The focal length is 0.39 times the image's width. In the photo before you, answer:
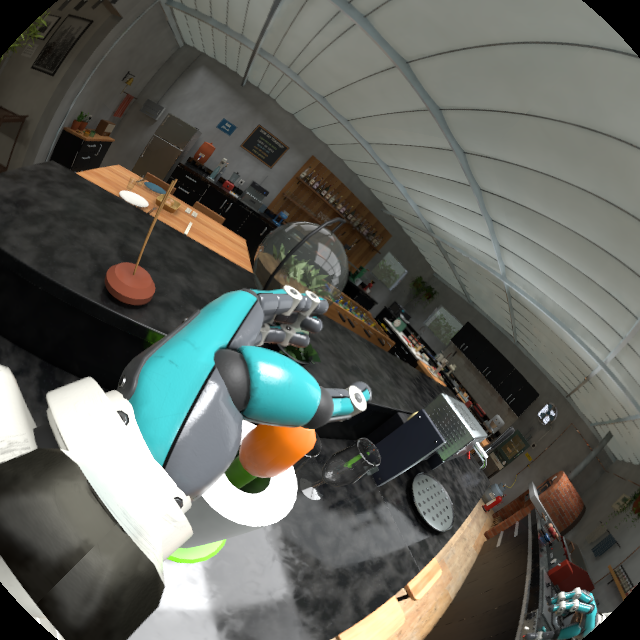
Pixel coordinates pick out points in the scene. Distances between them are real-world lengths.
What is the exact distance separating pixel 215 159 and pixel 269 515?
453.2 cm

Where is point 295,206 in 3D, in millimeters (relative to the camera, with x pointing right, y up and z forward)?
(-453, 2099, 4272)

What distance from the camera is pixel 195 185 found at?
295.5cm

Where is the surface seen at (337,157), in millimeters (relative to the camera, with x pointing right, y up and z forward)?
(323, 2997, 3919)

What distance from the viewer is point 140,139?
253.2cm

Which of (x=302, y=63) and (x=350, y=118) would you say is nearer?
(x=302, y=63)

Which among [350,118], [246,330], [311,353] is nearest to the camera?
[246,330]

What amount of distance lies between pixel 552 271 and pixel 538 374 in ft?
11.784

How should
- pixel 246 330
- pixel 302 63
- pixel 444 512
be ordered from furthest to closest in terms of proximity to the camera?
pixel 302 63 → pixel 444 512 → pixel 246 330

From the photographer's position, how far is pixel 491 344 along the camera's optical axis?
444.3 centimetres

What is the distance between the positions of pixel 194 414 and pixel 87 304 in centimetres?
32.4

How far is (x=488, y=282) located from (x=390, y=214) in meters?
2.331

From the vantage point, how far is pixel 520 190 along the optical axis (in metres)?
1.187

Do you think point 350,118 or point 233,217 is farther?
point 233,217

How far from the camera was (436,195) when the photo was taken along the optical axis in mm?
2460

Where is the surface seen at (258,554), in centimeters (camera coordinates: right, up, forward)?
(-9.7, -37.0, 26.0)

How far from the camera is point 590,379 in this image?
72.29 inches

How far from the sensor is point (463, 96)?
875 millimetres

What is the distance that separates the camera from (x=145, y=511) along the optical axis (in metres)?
0.017

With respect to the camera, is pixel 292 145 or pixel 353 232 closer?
pixel 292 145

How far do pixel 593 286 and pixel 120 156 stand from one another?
20.156ft

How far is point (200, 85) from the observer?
2.361 meters

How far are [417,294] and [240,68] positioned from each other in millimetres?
6732
